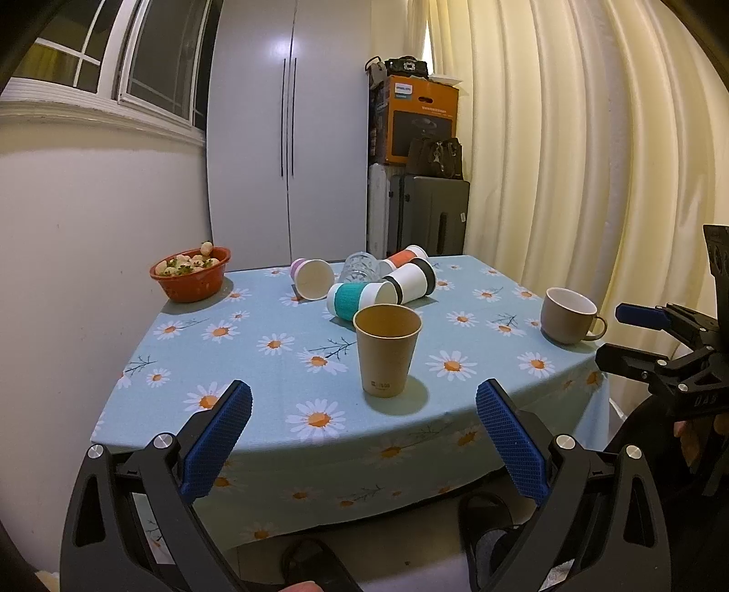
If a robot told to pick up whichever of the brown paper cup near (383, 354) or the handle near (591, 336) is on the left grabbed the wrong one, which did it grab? The handle
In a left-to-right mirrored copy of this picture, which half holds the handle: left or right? Left
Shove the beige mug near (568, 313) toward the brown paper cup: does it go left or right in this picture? Left
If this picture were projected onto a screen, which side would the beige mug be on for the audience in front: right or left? Right
